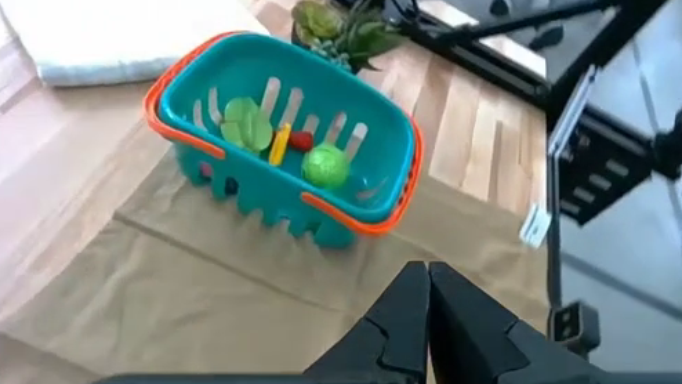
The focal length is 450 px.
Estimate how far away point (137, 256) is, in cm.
37.1
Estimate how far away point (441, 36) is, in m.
0.73
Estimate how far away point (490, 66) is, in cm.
76.1
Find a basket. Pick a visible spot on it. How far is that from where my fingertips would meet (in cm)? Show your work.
Where the fingertips would meet: at (435, 285), depth ≈ 11.0 cm
Basket: at (247, 65), depth ≈ 45.8 cm
Ahead = object depth − fingertip depth = 45.8 − 11.0 = 34.8 cm
Right of the fingertips ≈ -16.0 cm
Down from the fingertips ≈ -16.4 cm
Distance = √(ahead² + right² + down²) = √(34.8² + (-16.0)² + (-16.4)²) = 41.7 cm
